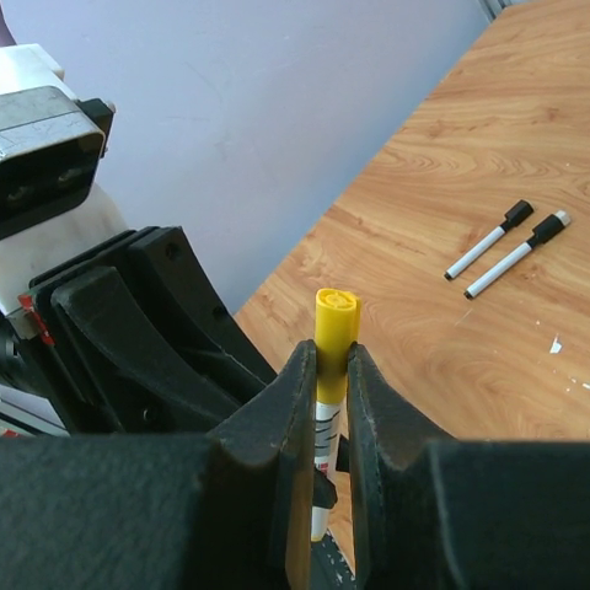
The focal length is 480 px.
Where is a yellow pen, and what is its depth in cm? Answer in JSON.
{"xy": [338, 307], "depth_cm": 13.3}
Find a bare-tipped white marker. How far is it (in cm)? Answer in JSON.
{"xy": [559, 220], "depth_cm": 41.1}
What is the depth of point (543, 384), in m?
0.342
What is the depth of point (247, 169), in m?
0.749
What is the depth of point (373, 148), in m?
0.821
